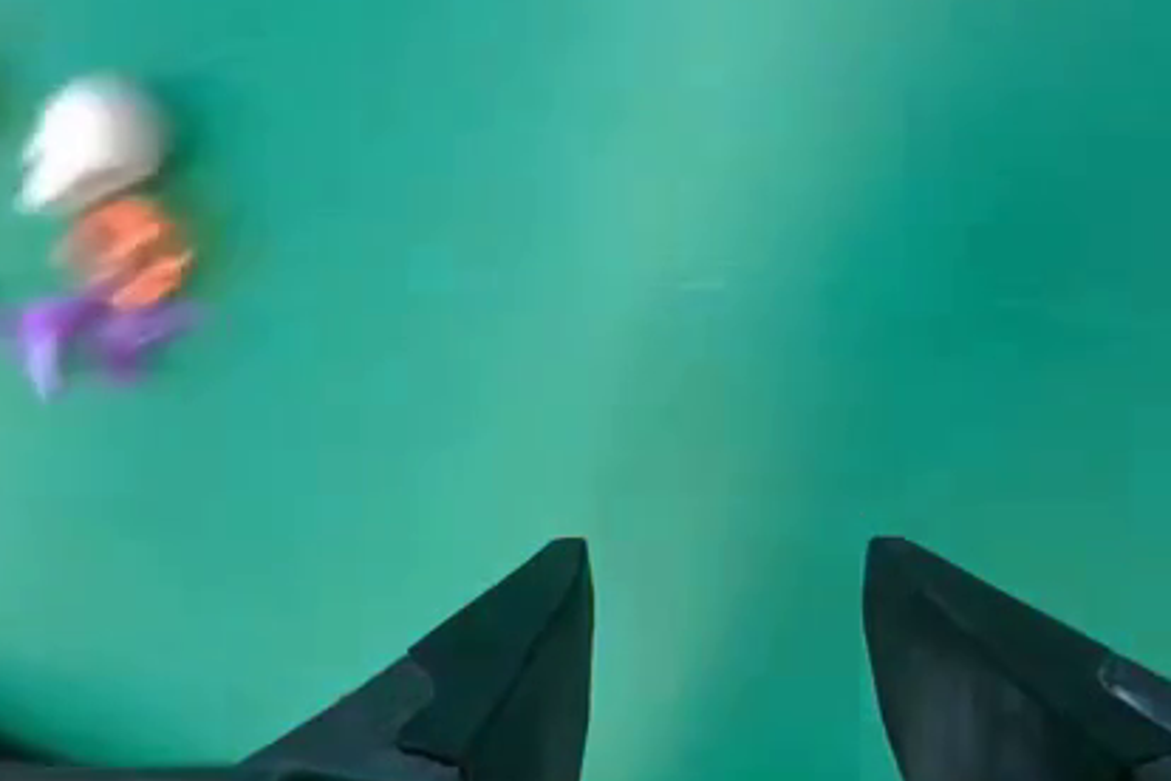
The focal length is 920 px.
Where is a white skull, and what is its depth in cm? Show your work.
Location: (97, 145)
Opposite edges: (91, 77), (91, 202)
Size in pixels = 202 − 77 = 125 px
Real size ≈ 2.3 cm
Distance from the camera = focal length × real size / size in pixels = 920 × 2.3 / 125 = 16.9 cm
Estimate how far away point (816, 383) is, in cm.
16.4
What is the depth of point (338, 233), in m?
0.173
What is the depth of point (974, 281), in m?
0.156
